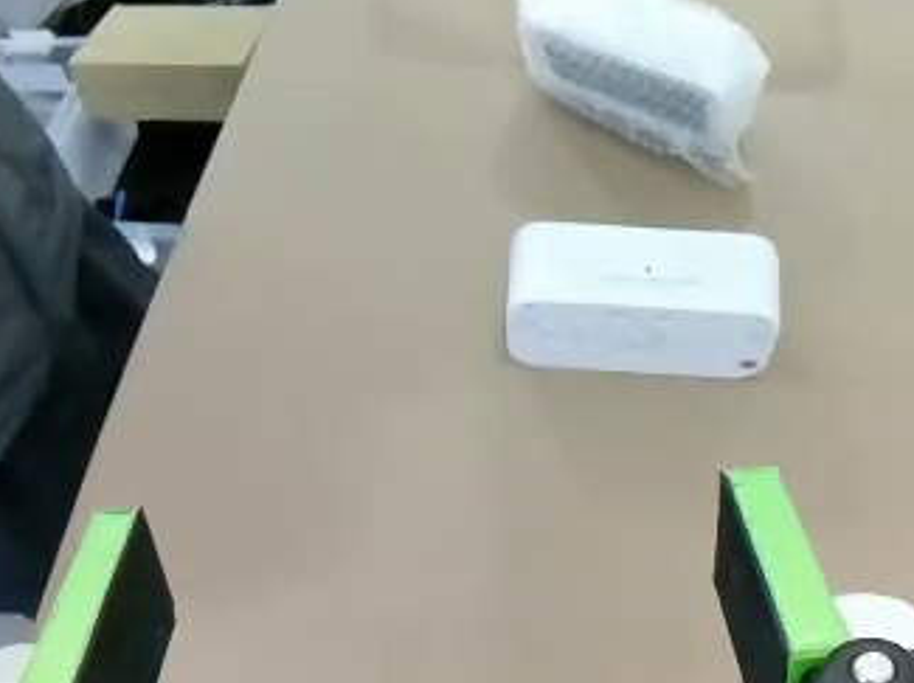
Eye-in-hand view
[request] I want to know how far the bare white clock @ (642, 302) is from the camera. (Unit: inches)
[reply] Depth: 18.8in.
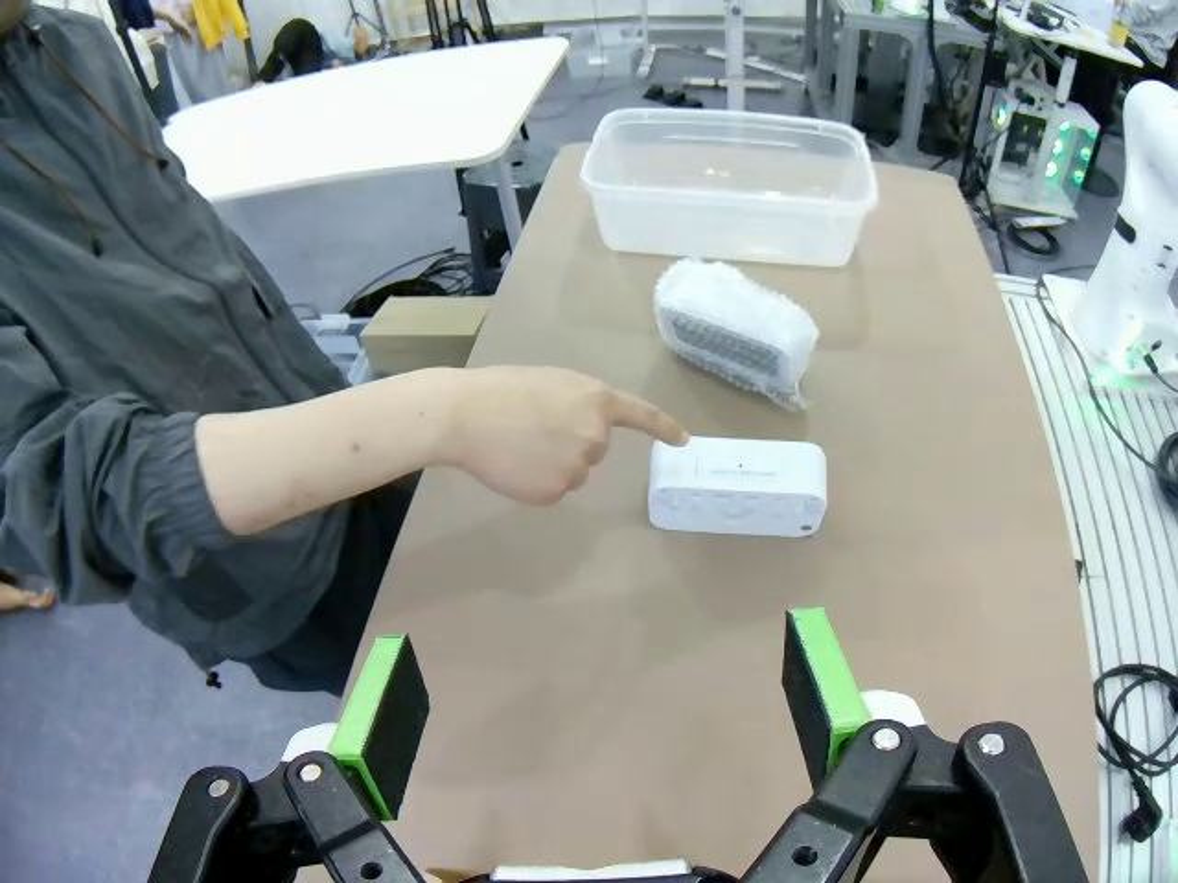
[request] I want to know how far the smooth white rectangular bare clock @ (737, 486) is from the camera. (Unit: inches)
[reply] Depth: 18.9in.
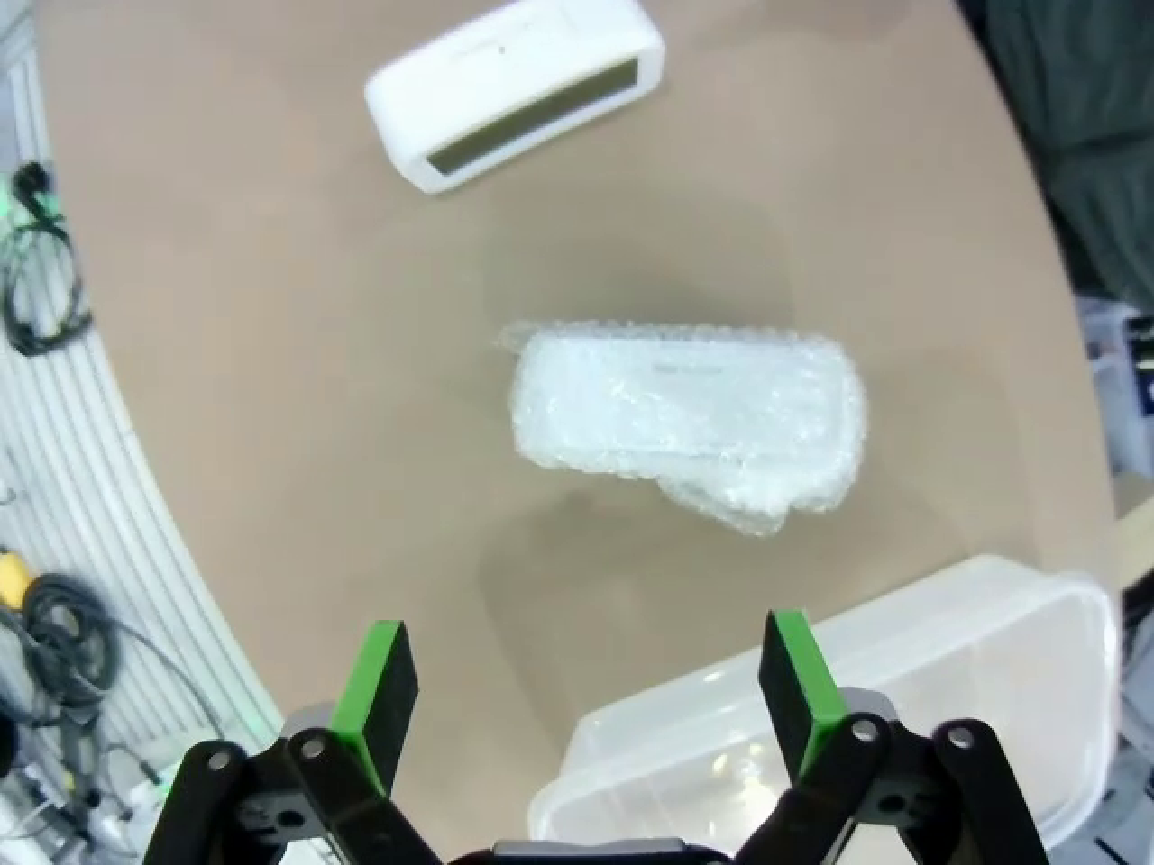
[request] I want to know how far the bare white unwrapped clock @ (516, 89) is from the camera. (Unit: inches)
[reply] Depth: 10.1in.
